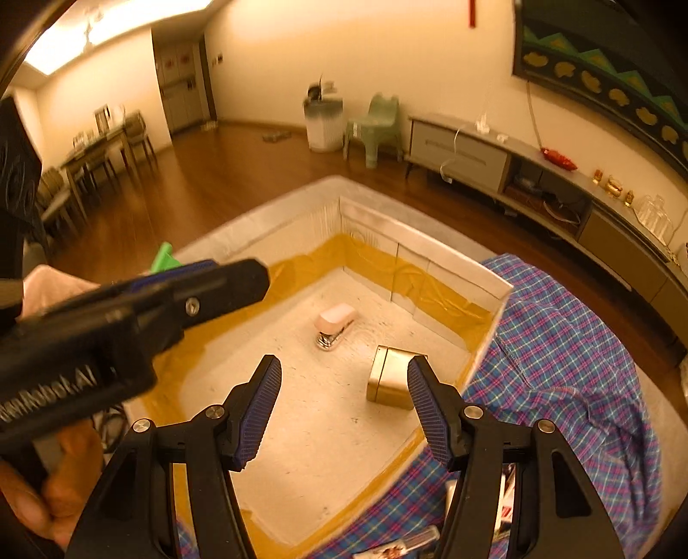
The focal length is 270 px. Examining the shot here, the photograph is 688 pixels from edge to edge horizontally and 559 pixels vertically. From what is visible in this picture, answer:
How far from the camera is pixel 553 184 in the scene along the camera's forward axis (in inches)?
42.73

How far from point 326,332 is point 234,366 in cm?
12.3

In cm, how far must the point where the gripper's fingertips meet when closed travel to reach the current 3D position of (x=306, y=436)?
16.0

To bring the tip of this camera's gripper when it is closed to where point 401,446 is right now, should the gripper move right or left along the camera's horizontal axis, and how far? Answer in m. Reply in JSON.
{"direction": "right", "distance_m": 0.055}

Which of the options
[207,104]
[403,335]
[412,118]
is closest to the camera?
[403,335]

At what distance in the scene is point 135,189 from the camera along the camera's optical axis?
6.797 feet

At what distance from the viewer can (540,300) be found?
0.328 metres

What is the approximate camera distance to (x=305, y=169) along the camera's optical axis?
1801 mm

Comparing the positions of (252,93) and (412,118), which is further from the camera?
(252,93)

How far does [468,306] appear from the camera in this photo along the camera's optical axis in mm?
252

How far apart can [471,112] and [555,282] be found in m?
1.511

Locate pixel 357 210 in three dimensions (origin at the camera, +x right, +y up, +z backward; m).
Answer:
(0.016, 0.095, -0.299)

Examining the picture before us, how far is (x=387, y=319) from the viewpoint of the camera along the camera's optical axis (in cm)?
33.4

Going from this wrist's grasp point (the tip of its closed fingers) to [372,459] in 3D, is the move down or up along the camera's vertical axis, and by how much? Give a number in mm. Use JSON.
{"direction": "down", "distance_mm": 128}

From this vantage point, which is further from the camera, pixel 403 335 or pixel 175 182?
pixel 175 182

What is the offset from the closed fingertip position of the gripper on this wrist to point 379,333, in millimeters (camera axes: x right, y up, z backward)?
(43, -14, -192)

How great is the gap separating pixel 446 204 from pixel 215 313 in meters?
1.576

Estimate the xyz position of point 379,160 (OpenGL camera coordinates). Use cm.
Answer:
(28.3, 102.3, -187.7)

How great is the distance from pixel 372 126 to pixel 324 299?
167.3 cm

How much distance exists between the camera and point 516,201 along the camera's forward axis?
111.8 cm

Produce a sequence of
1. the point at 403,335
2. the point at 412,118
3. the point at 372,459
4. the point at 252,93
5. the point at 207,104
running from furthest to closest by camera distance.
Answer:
the point at 207,104, the point at 252,93, the point at 412,118, the point at 403,335, the point at 372,459

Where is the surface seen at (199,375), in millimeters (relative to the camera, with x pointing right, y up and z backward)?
(-180, -104, -283)

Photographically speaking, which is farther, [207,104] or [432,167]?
[207,104]

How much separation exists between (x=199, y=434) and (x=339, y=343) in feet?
0.838

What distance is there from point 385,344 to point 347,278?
118 millimetres

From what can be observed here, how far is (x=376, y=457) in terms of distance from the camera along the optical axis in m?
0.222

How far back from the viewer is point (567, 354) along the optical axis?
260mm
